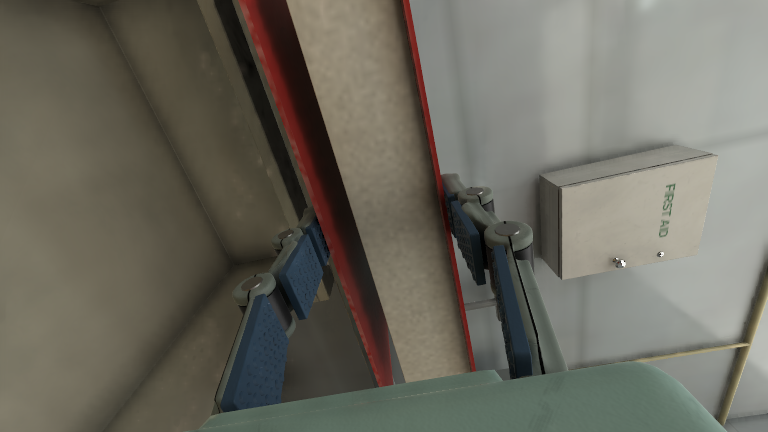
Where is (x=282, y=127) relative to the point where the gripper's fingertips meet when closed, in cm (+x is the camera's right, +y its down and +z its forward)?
(-10.6, -9.6, 15.2)

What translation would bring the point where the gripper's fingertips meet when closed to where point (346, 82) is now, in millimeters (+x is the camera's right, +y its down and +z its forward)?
(-17, -65, -29)

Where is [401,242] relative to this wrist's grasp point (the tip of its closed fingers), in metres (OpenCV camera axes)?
(0.010, 0.012, 0.004)

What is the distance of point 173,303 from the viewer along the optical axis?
42.4 centimetres

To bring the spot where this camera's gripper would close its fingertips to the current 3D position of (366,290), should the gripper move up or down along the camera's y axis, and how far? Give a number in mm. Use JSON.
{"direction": "down", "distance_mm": 56}

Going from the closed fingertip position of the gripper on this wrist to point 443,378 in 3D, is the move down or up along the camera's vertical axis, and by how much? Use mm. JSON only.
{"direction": "down", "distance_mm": 24}

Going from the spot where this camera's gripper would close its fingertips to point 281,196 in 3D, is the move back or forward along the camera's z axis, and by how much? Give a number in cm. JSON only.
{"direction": "forward", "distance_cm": 23.8}

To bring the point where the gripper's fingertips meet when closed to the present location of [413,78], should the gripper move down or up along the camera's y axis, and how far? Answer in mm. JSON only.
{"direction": "up", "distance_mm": 66}

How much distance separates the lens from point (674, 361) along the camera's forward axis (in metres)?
1.48

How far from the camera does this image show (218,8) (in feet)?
1.07

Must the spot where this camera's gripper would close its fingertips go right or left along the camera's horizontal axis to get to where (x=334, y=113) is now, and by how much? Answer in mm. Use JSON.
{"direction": "left", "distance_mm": 23}

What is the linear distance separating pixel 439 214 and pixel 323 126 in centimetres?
12.3

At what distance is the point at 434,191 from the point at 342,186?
0.11 metres

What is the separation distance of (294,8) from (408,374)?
0.22 meters

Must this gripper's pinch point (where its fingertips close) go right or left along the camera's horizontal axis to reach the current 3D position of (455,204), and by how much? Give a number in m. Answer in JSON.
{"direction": "right", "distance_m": 0.032}

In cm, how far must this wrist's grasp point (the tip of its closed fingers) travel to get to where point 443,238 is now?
3.5

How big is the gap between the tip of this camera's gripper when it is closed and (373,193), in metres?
0.02

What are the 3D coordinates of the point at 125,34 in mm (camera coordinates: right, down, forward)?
(-354, -249, 422)

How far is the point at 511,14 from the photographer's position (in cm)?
90.0

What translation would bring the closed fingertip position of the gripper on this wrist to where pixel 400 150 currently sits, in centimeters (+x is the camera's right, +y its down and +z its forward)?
(0.8, -3.6, -1.6)
